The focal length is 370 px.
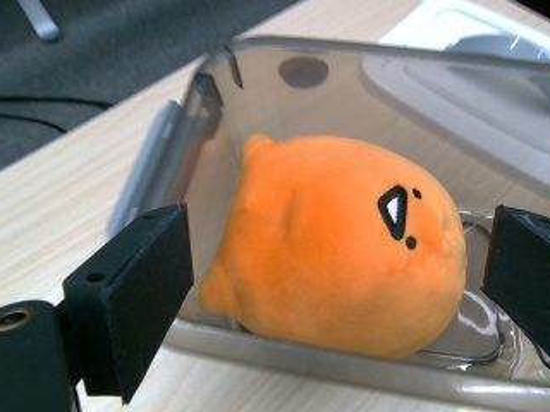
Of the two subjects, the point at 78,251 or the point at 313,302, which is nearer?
the point at 313,302

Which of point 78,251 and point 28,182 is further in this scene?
point 28,182

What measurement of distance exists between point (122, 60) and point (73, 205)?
1.197 meters

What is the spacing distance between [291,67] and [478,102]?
0.217 m

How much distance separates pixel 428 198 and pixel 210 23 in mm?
1442

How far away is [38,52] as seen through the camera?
1.388 m

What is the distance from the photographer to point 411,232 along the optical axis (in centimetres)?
16.6

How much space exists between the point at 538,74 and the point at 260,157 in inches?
6.12

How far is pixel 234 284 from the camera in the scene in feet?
0.625

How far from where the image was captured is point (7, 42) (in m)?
1.427

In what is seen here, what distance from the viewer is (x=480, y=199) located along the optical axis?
0.291 m

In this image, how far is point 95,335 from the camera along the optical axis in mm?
66

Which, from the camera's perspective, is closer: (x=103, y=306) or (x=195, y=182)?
(x=103, y=306)

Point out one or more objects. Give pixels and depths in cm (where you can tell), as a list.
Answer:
- orange plush [341, 246]: 16.6 cm
- clear box [421, 66]

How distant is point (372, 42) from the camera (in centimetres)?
38.8

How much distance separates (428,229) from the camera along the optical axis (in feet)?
0.550

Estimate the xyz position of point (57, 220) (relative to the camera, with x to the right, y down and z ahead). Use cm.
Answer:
(-17.4, 1.2, 31.1)

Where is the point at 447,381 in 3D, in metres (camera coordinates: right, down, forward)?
(0.060, 0.061, 0.124)
